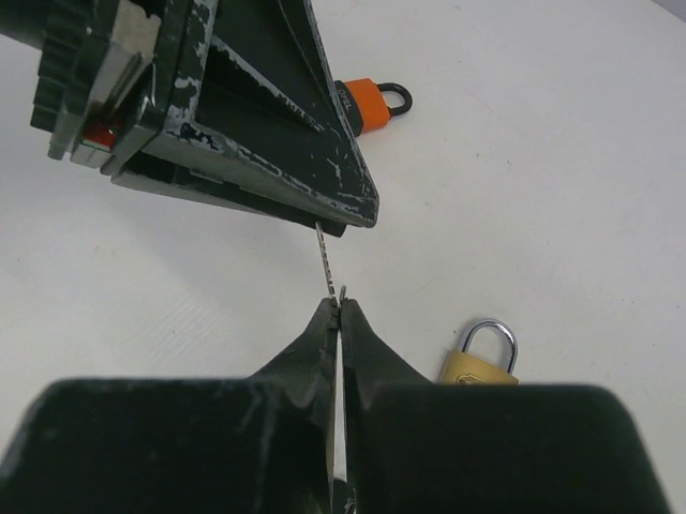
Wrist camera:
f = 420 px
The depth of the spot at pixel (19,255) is 0.271 m.
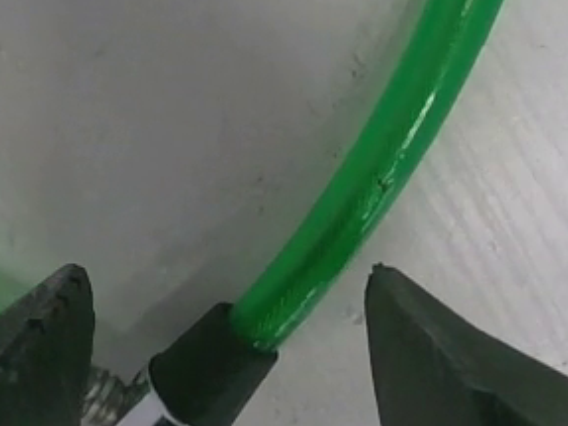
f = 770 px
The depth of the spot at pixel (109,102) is 0.149 m.
